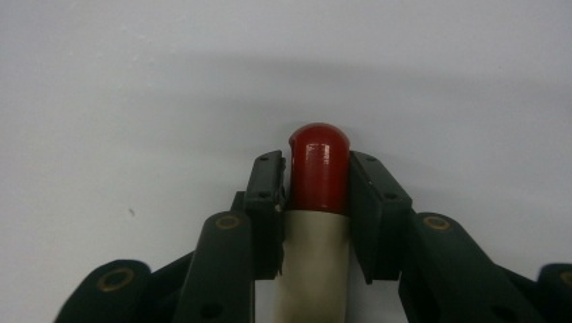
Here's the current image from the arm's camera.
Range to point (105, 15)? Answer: Maybe 14.3 cm.
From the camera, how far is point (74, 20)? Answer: Looks like 14.3 cm.
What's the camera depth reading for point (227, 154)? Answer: Around 11.9 cm.
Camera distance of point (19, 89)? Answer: Maybe 13.2 cm.
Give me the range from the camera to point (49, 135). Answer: It's 12.5 cm away.
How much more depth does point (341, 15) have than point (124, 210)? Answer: It's 2.3 cm farther away.
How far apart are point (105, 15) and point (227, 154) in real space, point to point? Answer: approx 9.8 cm
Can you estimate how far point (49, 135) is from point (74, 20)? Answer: Roughly 6.1 cm.
